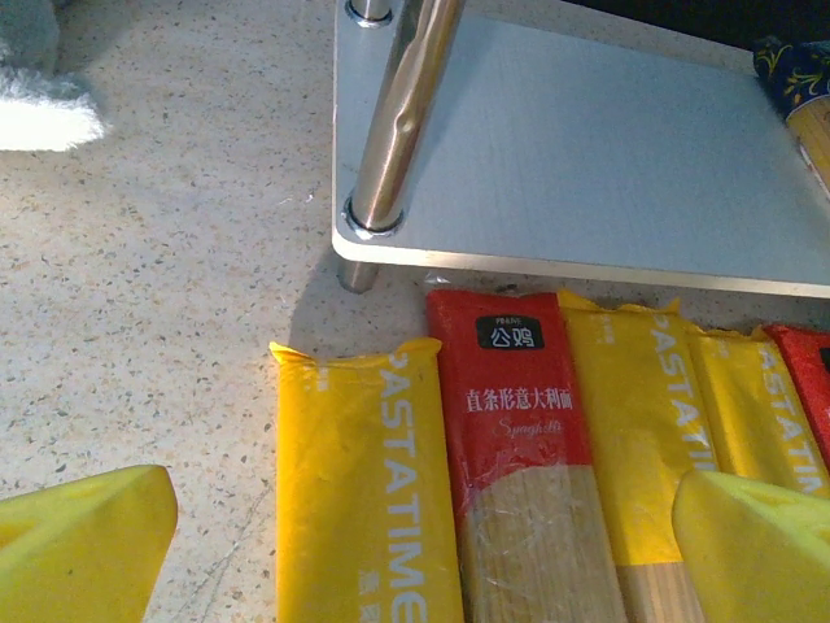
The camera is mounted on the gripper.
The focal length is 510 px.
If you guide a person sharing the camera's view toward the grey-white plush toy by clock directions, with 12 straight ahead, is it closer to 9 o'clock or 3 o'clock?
9 o'clock
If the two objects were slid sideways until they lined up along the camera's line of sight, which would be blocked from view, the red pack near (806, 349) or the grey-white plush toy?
the red pack
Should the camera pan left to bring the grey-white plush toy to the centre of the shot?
yes
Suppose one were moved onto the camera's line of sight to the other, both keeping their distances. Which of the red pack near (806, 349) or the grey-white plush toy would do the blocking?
the grey-white plush toy
